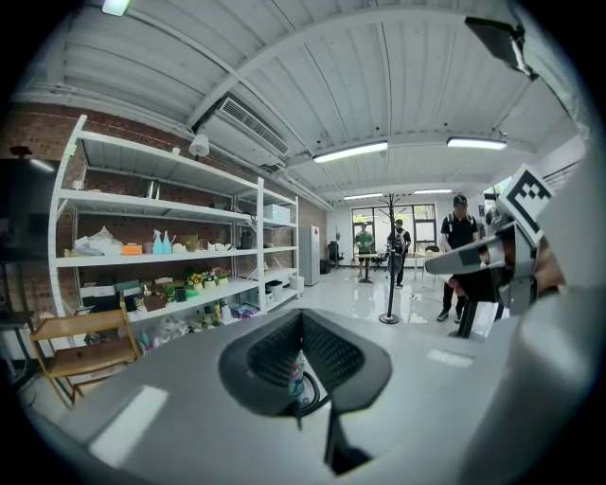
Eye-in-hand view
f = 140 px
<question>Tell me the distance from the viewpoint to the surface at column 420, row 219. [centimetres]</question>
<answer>Roughly 477.0 cm from the viewpoint.</answer>
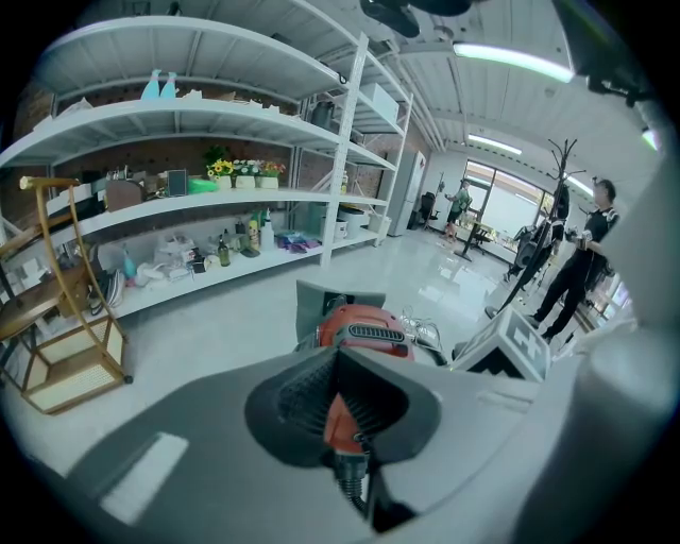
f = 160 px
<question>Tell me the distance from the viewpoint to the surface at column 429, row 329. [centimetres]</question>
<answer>Roughly 89.5 cm from the viewpoint.</answer>
